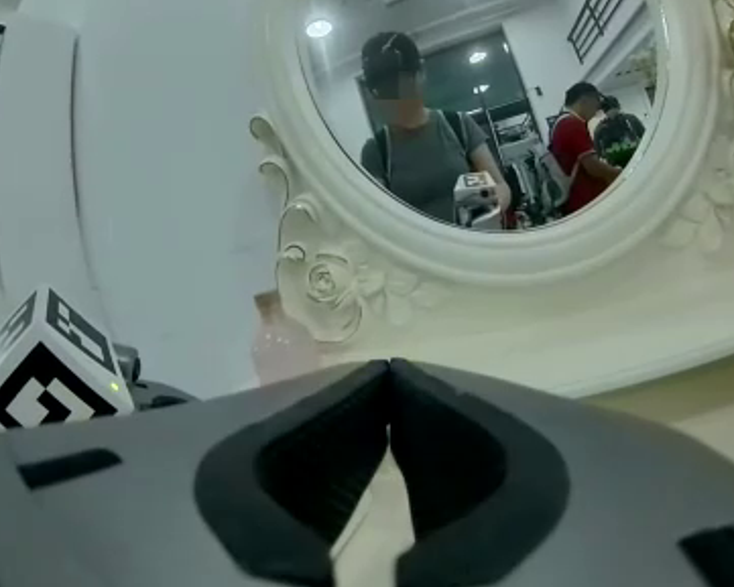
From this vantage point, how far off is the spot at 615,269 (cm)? 25.0 centimetres
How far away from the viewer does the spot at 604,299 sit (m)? 0.264 metres
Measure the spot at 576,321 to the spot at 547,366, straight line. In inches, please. 3.2 inches
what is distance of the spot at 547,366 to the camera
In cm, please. 23.3 centimetres
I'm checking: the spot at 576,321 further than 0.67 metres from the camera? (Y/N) N
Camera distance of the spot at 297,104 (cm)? 31.0 centimetres
